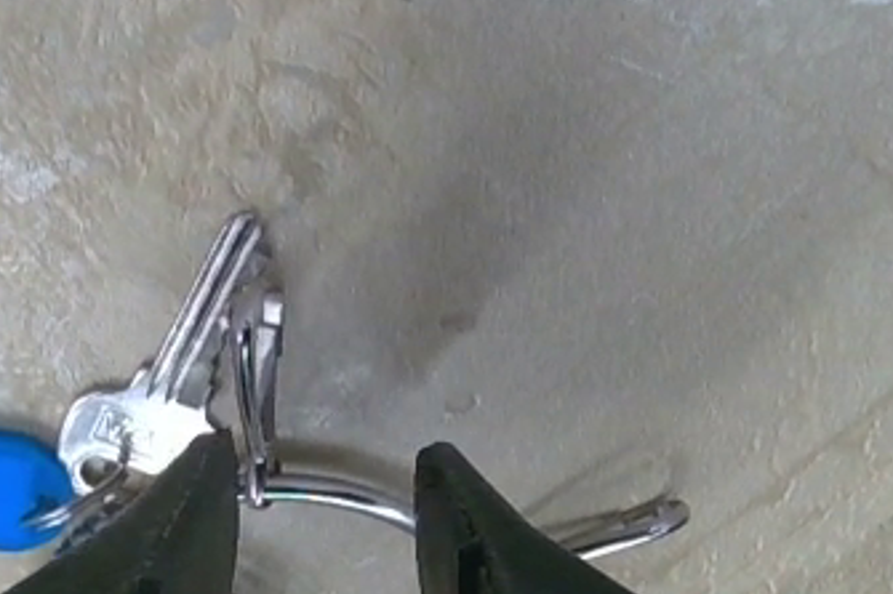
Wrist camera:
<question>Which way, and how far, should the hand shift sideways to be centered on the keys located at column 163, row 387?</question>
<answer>Something like 1 in left.</answer>
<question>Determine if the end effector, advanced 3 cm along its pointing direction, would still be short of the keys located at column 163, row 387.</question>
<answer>No.</answer>
